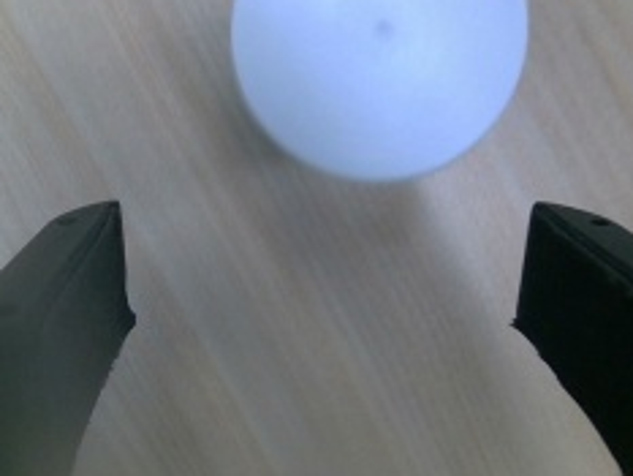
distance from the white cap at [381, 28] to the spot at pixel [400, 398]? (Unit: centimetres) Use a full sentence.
The Euclidean distance from the white cap at [381, 28] to the spot at pixel [400, 398] measures 9.9 centimetres.
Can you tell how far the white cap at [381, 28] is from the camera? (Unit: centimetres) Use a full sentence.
The distance from the camera to the white cap at [381, 28] is 7.9 centimetres.
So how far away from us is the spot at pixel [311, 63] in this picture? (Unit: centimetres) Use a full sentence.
The z-distance from the camera to the spot at pixel [311, 63] is 7.9 centimetres.
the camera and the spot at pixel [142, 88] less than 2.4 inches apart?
Nope
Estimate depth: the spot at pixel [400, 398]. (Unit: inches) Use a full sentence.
In camera coordinates, the spot at pixel [400, 398] has a depth of 5.9 inches.
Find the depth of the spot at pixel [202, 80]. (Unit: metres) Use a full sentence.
The range from the camera to the spot at pixel [202, 80] is 0.129 metres.
